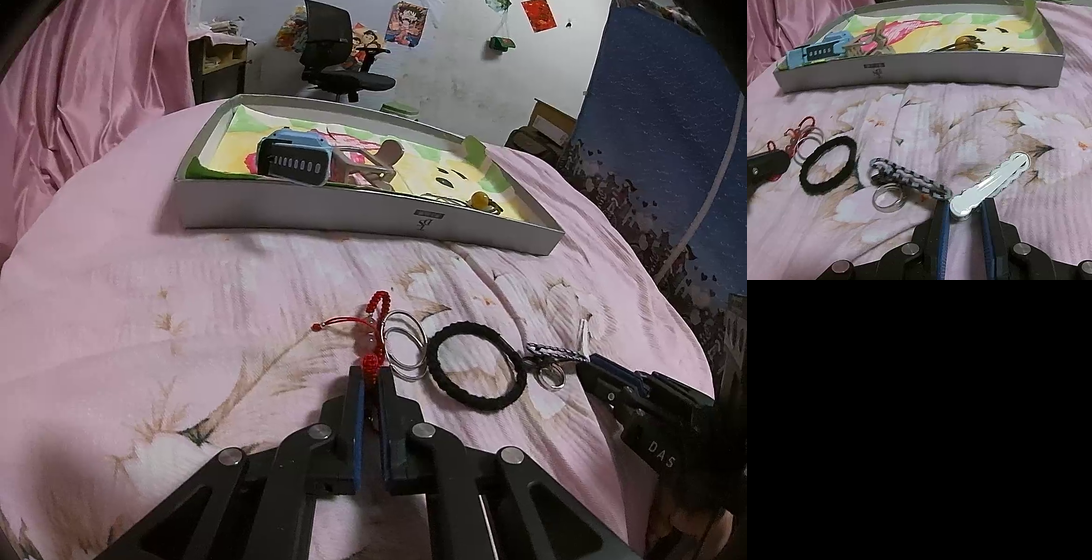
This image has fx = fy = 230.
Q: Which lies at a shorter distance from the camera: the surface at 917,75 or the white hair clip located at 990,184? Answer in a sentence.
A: That's the white hair clip located at 990,184.
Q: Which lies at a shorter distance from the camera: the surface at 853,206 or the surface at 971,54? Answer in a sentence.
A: That's the surface at 853,206.
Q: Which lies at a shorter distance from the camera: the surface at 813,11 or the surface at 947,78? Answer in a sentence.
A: That's the surface at 947,78.
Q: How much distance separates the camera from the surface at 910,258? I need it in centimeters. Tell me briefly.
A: Around 7.1 cm.
